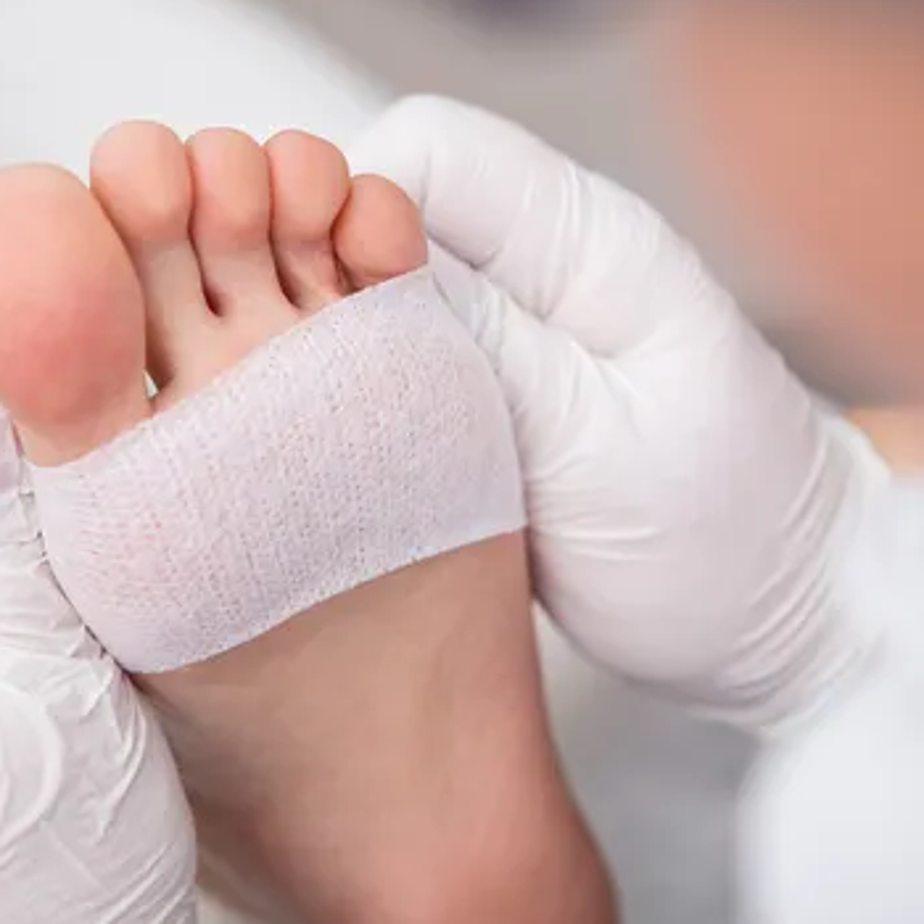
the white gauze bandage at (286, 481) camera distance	43.4 centimeters
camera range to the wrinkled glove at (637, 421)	48.8 centimeters
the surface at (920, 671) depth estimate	44.0 centimeters
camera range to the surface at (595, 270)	49.2 centimeters
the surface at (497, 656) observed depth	48.1 centimeters
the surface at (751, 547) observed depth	49.5 centimeters
